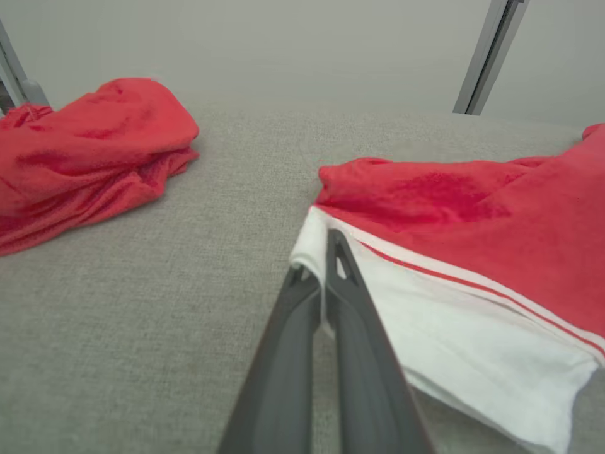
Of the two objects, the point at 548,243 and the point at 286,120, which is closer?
the point at 548,243

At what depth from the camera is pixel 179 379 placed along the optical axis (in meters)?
0.14

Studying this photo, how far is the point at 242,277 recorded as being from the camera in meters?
0.18

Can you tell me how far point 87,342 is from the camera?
155 mm

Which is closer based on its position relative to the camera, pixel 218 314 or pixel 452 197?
pixel 218 314

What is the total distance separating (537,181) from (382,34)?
515mm

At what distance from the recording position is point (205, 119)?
324mm

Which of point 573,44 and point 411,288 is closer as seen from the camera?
point 411,288

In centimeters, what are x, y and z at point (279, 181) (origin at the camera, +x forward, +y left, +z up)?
(24.0, 1.7, 3.5)

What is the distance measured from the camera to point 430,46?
56.6 centimetres

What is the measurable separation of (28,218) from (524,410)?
270mm

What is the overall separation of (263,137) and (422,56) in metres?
0.47

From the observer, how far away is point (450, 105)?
2.088ft

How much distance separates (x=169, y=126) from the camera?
24.7 cm

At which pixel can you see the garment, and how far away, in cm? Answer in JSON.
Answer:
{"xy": [527, 233], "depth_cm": 16.8}

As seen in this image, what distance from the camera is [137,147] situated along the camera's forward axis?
8.13 inches

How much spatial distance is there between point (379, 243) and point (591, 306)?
0.12 metres

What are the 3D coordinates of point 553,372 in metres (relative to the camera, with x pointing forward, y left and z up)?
(0.124, -0.110, -0.064)
